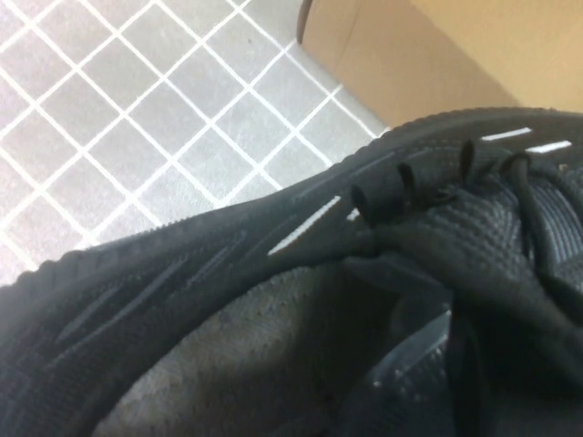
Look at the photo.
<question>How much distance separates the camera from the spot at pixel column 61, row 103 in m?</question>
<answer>0.395 metres</answer>
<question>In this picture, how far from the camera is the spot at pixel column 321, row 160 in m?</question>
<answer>0.403 metres</answer>
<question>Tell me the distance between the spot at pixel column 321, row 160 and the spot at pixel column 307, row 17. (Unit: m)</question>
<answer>0.098 metres</answer>
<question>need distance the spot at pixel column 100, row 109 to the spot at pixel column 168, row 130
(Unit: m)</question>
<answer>0.050 metres</answer>
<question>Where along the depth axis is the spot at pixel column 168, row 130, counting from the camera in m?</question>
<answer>0.397 metres</answer>
